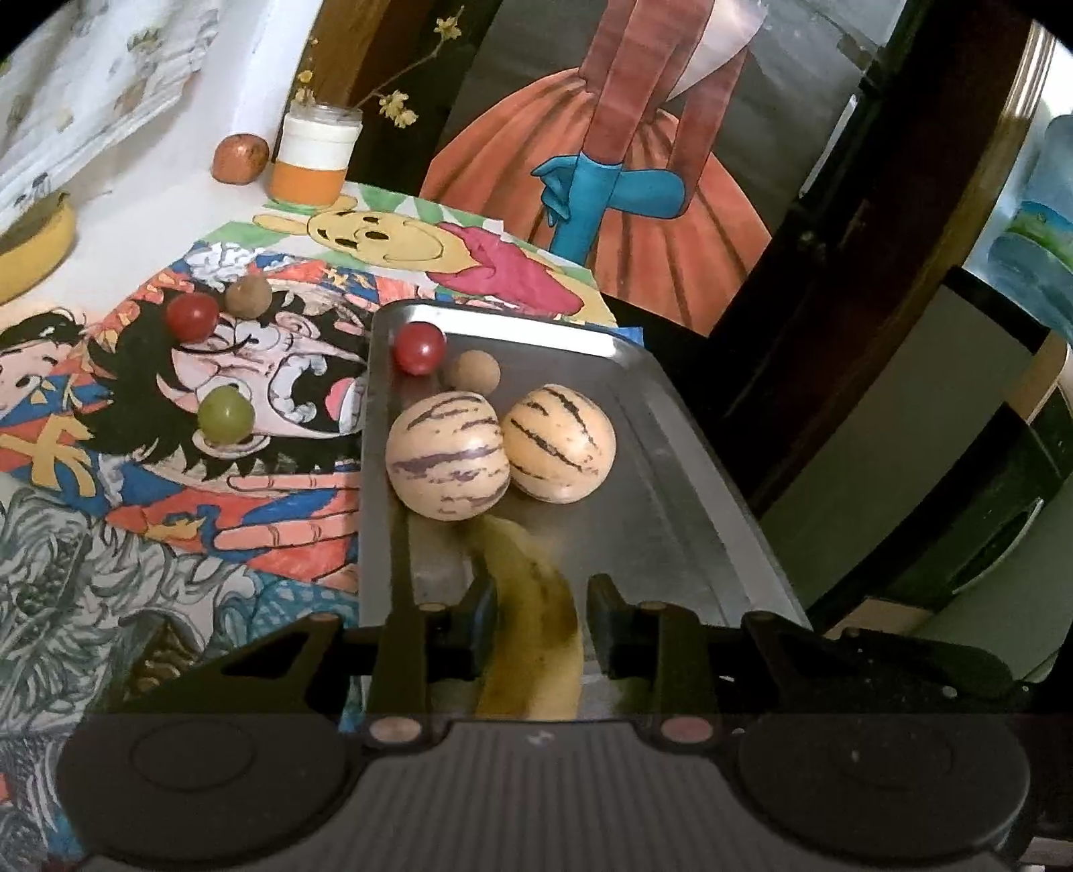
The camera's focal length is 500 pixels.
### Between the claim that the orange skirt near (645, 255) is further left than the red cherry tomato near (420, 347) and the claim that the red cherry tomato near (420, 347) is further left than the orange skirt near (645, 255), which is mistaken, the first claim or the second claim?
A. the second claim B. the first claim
B.

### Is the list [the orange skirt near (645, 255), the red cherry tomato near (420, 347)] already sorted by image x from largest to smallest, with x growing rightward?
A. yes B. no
A.

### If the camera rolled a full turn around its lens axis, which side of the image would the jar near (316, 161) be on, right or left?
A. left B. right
A.

